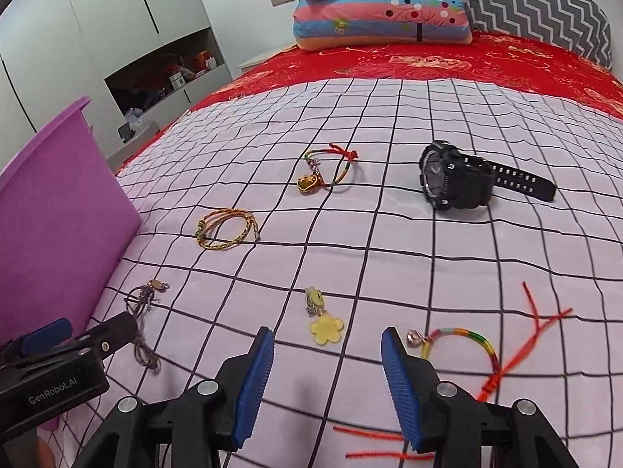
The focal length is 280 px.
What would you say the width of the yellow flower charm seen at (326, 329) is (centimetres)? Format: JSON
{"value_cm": 2.1}
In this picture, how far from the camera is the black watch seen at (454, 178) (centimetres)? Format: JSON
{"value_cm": 17.8}
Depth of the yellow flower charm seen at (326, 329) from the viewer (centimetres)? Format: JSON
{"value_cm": 16.9}
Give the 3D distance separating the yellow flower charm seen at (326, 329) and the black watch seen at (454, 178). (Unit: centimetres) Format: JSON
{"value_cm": 13.9}
